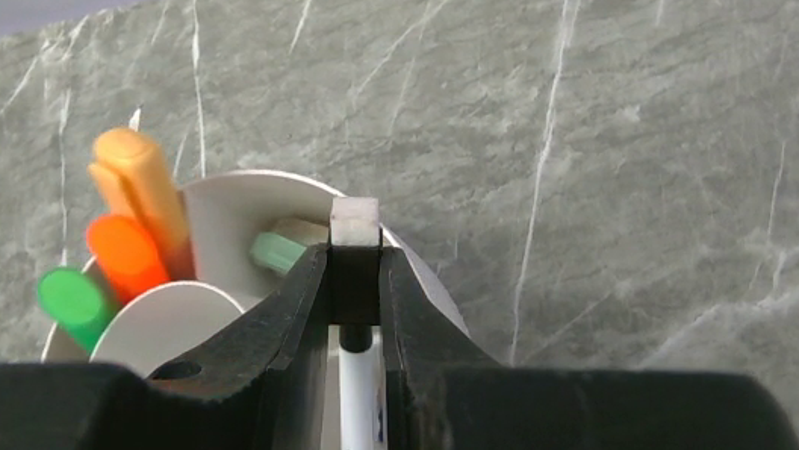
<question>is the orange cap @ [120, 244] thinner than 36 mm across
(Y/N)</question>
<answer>Y</answer>
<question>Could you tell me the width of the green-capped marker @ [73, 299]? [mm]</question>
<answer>16 mm</answer>
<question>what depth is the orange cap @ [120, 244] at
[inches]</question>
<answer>7.2 in</answer>
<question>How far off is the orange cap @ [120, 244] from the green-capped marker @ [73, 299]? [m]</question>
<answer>0.021 m</answer>
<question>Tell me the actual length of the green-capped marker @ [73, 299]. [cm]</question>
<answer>2.5 cm</answer>
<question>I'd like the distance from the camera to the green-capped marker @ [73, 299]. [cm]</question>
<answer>17.7 cm</answer>
